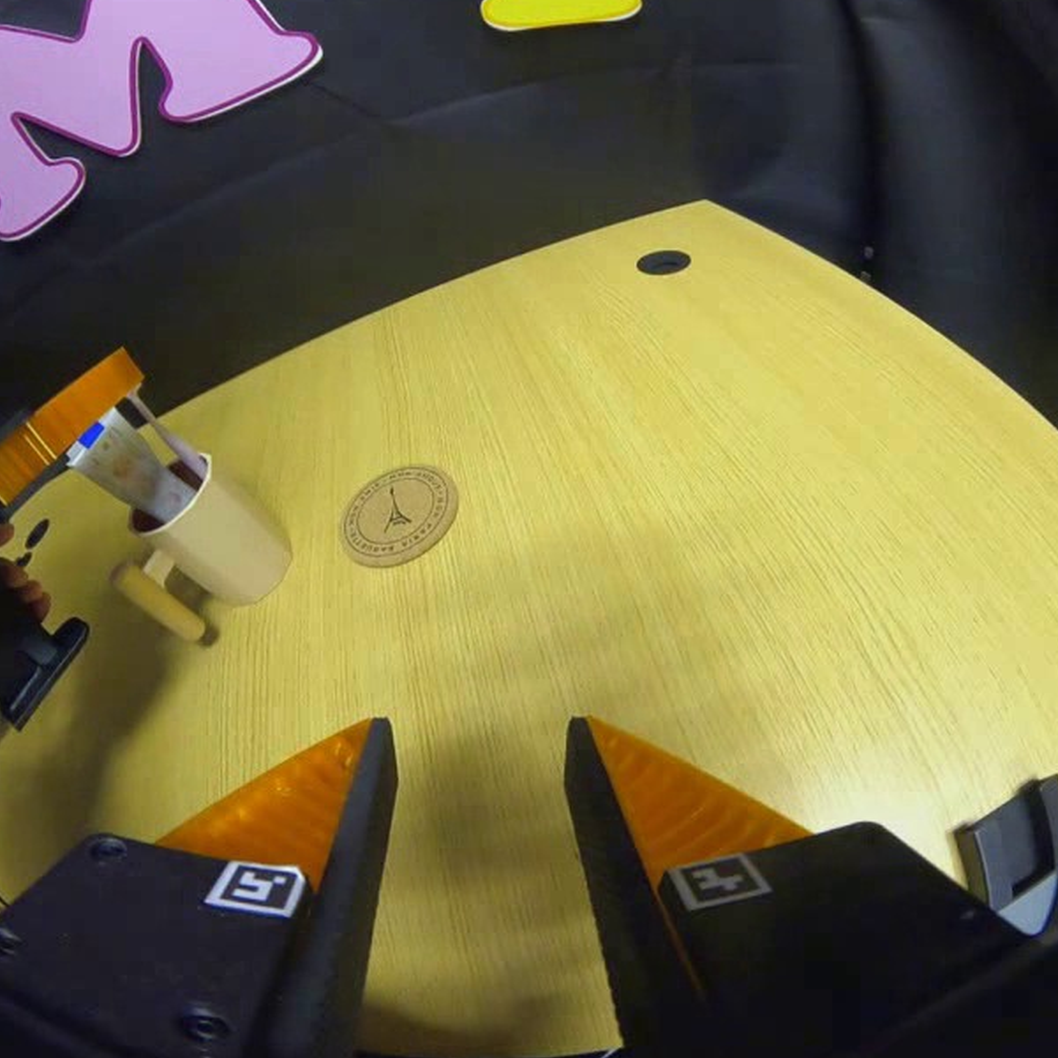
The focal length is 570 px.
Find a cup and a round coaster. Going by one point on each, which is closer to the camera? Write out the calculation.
Cup: at (224, 542), depth ≈ 35.2 cm
Round coaster: at (399, 515), depth ≈ 39.3 cm
Depths: 35.2 < 39.3
Closer to the camera: cup
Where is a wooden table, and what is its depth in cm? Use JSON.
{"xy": [748, 538], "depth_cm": 27.9}
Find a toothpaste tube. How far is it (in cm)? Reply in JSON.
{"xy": [127, 468], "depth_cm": 31.8}
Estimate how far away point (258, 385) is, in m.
0.623
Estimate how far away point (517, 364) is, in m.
0.471
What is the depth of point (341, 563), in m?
0.386
